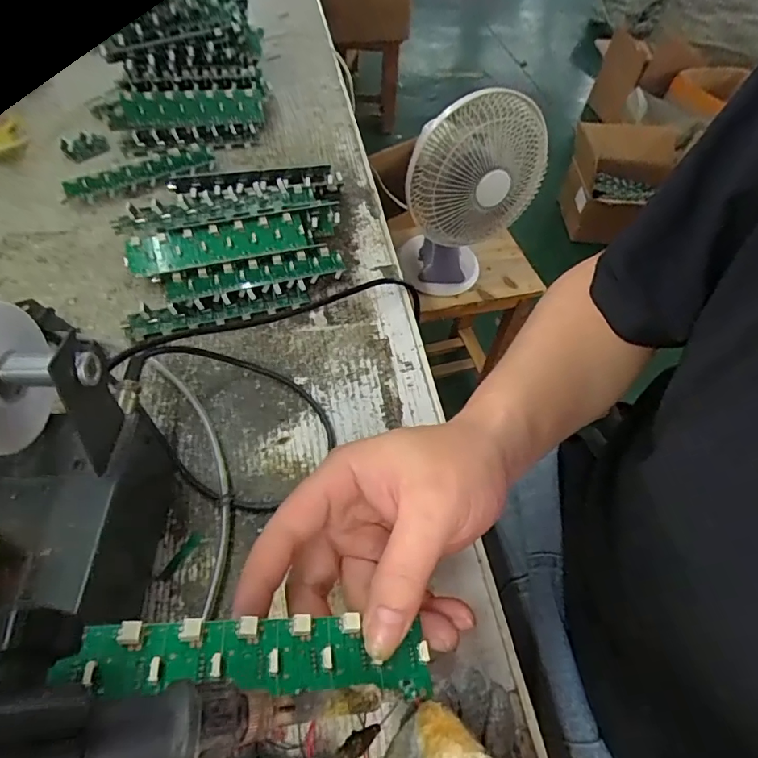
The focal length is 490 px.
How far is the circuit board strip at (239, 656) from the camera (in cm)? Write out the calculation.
Edges: (49, 668), (431, 671)
True size ≈ 14.0 cm
Size in the image = sqrt((431 - 49)^2 + (671 - 668)^2) = 382 px
Depth = focal length * true size / size in the image = 490 * 14.0 / 382 = 18.0 cm
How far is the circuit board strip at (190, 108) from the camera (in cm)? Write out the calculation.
Edges: (116, 113), (264, 106)
True size ≈ 15.6 cm
Size in the image = sqrt((264 - 116)^2 + (113 - 106)^2) = 148 px
Depth = focal length * true size / size in the image = 490 * 15.6 / 148 = 51.6 cm
